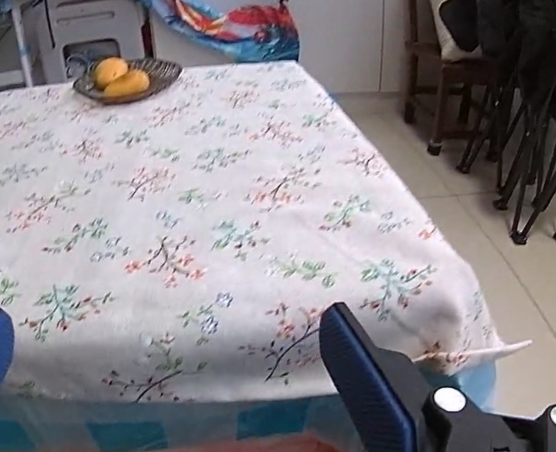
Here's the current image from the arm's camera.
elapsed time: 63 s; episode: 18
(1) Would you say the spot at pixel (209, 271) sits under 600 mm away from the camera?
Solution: Yes
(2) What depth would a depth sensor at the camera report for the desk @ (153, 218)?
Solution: Estimated at 325 mm.
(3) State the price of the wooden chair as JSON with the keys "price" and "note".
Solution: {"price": null, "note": "The price of the chair can't be told from the photo."}
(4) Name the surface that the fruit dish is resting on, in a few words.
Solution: A table with a floral tablecloth
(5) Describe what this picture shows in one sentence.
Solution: A table covered with a white floral cloth has a dish of yellow-orange fruit near its far left end, with a dark wooden chair and black folded legs or stands on the tiled floor to the right, and part of a gripper in the foreground.
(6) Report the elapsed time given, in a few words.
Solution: 63 s
